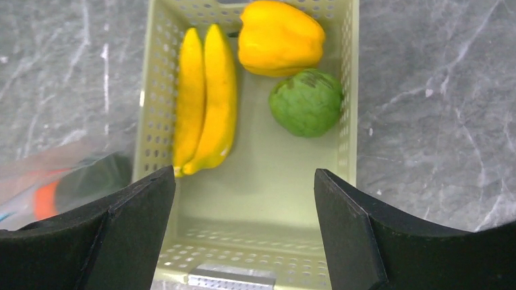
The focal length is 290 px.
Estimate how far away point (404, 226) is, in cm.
7.1
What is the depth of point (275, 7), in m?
0.29
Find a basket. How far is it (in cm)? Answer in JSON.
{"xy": [243, 245], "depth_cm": 34.2}
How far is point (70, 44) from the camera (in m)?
0.42
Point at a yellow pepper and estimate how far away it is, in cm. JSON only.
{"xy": [282, 35], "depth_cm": 29.0}
